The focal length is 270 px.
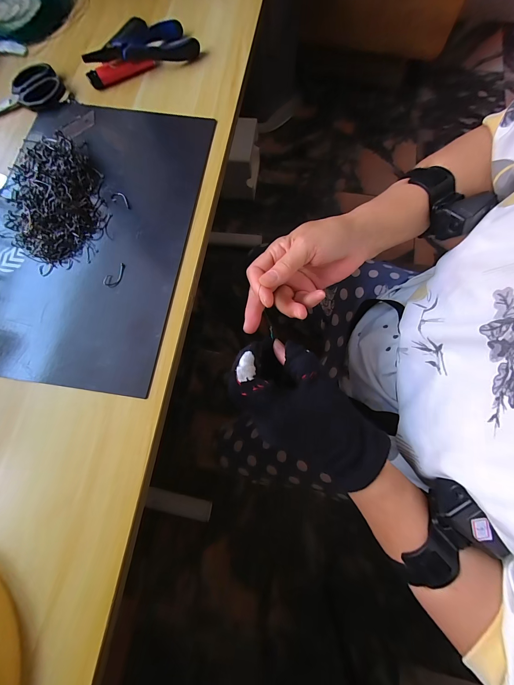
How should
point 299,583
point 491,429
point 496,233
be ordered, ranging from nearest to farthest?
point 491,429 → point 496,233 → point 299,583

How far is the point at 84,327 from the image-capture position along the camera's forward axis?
0.251 metres

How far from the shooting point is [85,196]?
0.264 metres

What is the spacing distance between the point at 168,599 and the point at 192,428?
0.512 meters

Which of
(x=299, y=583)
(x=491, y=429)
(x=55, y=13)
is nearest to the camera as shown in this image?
(x=491, y=429)

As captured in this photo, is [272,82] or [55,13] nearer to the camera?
[55,13]

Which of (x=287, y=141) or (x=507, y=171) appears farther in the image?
(x=287, y=141)

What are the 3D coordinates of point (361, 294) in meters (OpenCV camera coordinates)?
(0.198, -0.096, 0.499)

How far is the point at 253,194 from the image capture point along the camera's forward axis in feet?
3.679

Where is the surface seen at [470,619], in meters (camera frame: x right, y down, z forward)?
(0.175, 0.223, 0.240)

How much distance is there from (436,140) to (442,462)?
1.671 meters

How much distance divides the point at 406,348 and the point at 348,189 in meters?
1.128

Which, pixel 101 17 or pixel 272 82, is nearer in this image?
pixel 101 17

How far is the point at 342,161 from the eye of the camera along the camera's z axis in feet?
3.835

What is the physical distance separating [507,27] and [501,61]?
1.244 feet

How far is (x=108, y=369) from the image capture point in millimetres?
244

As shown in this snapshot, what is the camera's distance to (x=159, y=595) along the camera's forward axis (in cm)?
96.4

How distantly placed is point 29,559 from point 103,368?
14.3 centimetres

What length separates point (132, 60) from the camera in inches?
11.15

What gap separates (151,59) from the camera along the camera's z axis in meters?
0.287

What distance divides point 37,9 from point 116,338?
17.85 inches

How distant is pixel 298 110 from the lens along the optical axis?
49.45 inches

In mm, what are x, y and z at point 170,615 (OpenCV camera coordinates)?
(-266, 845, 963)
